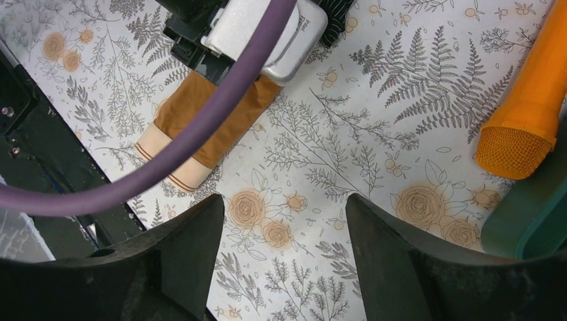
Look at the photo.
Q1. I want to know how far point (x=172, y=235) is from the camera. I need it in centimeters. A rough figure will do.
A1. From the look of it, point (x=172, y=235) is 9 cm from the camera.

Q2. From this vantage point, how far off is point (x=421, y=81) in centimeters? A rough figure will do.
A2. Along the camera's viewing axis, point (x=421, y=81) is 28 cm out.

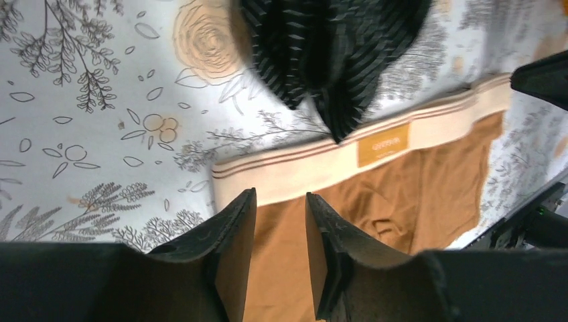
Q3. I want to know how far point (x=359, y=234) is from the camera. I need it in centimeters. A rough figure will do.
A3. From the look of it, point (x=359, y=234) is 9 cm from the camera.

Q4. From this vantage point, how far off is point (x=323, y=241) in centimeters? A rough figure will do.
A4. Along the camera's viewing axis, point (x=323, y=241) is 9 cm out.

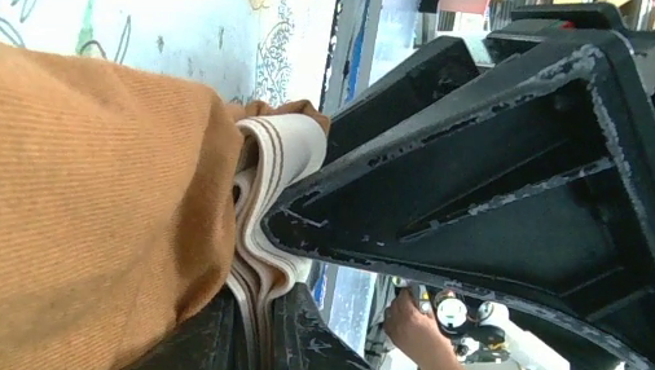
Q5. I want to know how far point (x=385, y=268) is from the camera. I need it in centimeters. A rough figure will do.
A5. From the look of it, point (x=385, y=268) is 14 cm from the camera.

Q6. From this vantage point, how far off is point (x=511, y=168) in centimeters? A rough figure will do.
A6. Along the camera's viewing axis, point (x=511, y=168) is 13 cm out.

